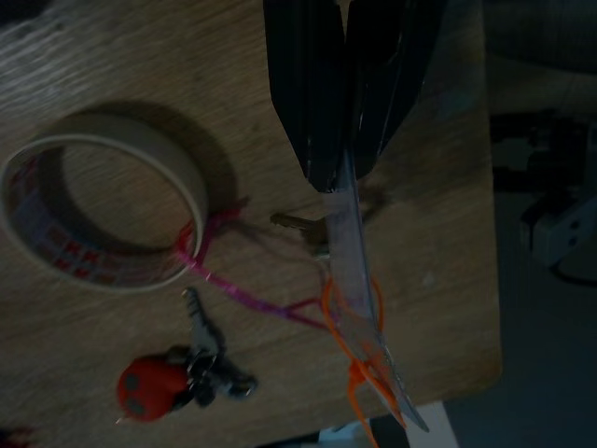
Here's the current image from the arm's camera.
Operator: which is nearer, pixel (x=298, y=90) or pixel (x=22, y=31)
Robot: pixel (x=298, y=90)
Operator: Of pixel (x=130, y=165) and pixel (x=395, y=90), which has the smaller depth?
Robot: pixel (x=395, y=90)
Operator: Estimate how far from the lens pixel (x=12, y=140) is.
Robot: 20.8 cm
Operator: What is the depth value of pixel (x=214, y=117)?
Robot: 21.7 cm
